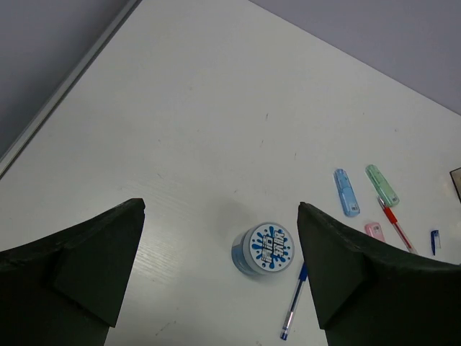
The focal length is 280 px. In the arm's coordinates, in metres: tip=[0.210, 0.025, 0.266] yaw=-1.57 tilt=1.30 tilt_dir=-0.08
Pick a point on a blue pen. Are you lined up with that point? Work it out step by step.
Blue pen: pixel (285, 328)
Where the gripper would land if it went straight down: (168, 260)
Offset right in the image ~ 0.166 m
Offset up in the image ~ -0.083 m
Image right, in the arm's axes = (cos(yaw), sin(yaw)) = (cos(-1.57), sin(-1.57)) = (0.001, -1.000)
Image up, in the arm's axes = (-sin(yaw), cos(yaw)) = (1.000, 0.001)
Move = offset right * image right + offset up * image up = 0.166 * (0.001, -1.000) + (-0.083) * (1.000, 0.001) = (-0.083, -0.166) m
Target = tip + move = (0.210, 0.025) + (-0.083, -0.166) = (0.127, -0.141) m
Length of the move = sqrt((-0.083)**2 + (-0.166)**2) = 0.186 m
Lined up (within 0.02 m)? 0.186 >= 0.02, so no
